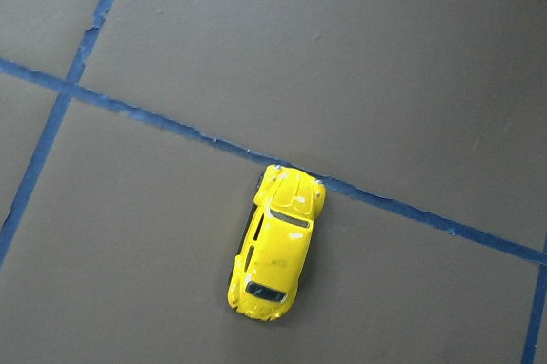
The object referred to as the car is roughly 0.107 m long.
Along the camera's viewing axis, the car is 0.308 m out.
